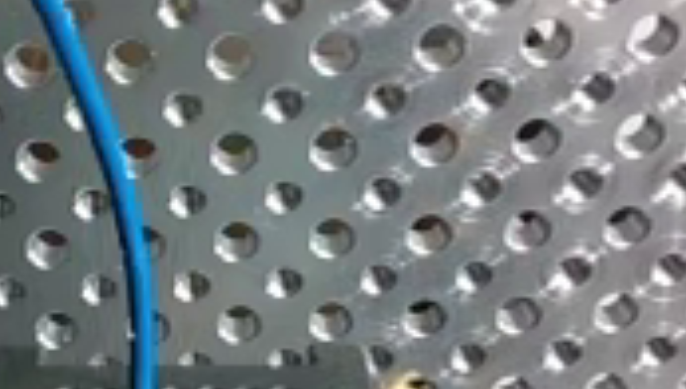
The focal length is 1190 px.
Q1. Depth reading at the point at (422,339), in cm?
A1. 26.6 centimetres

Q2. Depth estimate for the point at (295,109), please. (Unit: cm)
A2. 24.3 centimetres

Q3. What distance is there between the point at (299,299) and the point at (97,248), in cm?
A3. 4.5 centimetres

Q4. What's the range from the camera to the point at (299,299), in cm?
A4. 25.8 centimetres

Q5. 40 centimetres — is the point at (497,13) closer than that to the camera?
A5. Yes

Q6. how far the point at (497,13) from the point at (473,252)
(Unit: cm)
A6. 5.1 centimetres

